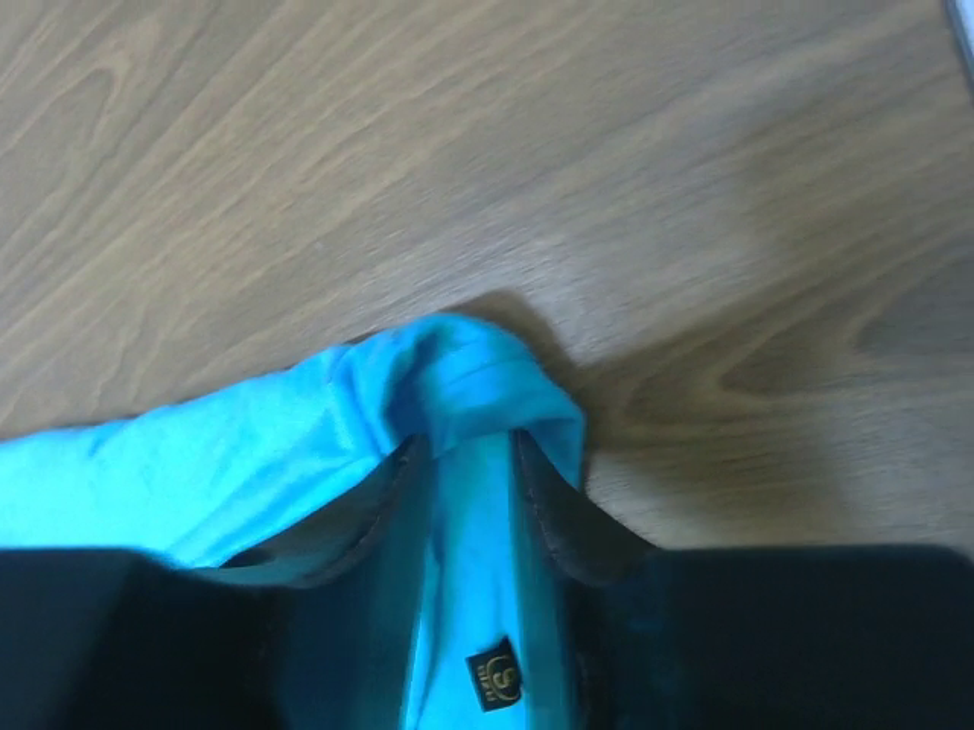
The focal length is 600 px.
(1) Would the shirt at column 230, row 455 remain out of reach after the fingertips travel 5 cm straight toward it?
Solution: yes
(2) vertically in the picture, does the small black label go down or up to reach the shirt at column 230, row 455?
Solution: up
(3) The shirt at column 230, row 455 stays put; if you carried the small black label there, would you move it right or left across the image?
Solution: left
